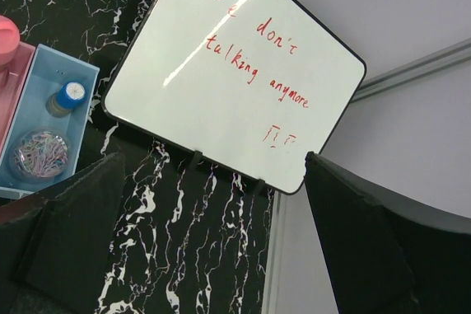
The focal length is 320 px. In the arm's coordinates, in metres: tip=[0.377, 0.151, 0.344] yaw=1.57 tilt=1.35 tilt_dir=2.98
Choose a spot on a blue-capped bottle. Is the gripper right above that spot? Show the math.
Blue-capped bottle: pixel (61, 103)
Where the gripper would land: (53, 227)
Error right in the image ≈ -0.027 m (measured parallel to the ground, though from here the point appears right of the landing spot)
Error up in the image ≈ 0.143 m
Image right, in the arm's axes = (cos(yaw), sin(yaw)) = (cos(1.57), sin(1.57)) = (0.001, 1.000)
Image up, in the arm's axes = (-sin(yaw), cos(yaw)) = (-1.000, 0.001)
Move = error right × image right + error up × image up = -0.027 × (0.001, 1.000) + 0.143 × (-1.000, 0.001) = (-0.143, -0.027) m
Target = tip + move = (0.377, 0.151) + (-0.143, -0.027) = (0.234, 0.124) m
Length of the move = √((-0.143)² + (-0.027)²) = 0.146 m
Lined up (within 0.02 m)? 0.146 ≥ 0.02, so no
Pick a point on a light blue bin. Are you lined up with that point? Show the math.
Light blue bin: pixel (53, 67)
Where the gripper would land: (53, 227)
Error right in the image ≈ -0.046 m
Error up in the image ≈ 0.187 m
Image right, in the arm's axes = (cos(yaw), sin(yaw)) = (cos(1.57), sin(1.57)) = (0.001, 1.000)
Image up, in the arm's axes = (-sin(yaw), cos(yaw)) = (-1.000, 0.001)
Move = error right × image right + error up × image up = -0.046 × (0.001, 1.000) + 0.187 × (-1.000, 0.001) = (-0.187, -0.046) m
Target = tip + move = (0.377, 0.151) + (-0.187, -0.046) = (0.190, 0.105) m
Length of the move = √((-0.187)² + (-0.046)²) = 0.193 m
Lined up (within 0.02 m)? 0.193 ≥ 0.02, so no
